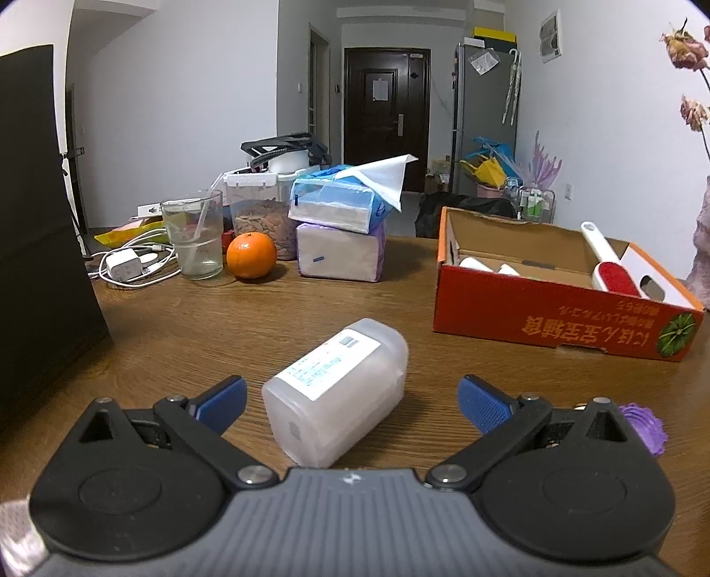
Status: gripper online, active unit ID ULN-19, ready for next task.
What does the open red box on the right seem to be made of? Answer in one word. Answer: Cardboard
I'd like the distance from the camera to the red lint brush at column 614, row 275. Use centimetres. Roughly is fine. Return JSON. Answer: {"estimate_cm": 31}
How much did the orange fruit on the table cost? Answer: Can't tell from the photo.
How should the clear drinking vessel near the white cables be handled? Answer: Grip it gently and keep it upright so that it doesn't break or spill.
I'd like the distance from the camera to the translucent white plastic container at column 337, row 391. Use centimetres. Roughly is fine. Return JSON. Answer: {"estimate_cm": 16}
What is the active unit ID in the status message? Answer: The active unit ID is ULN-19.
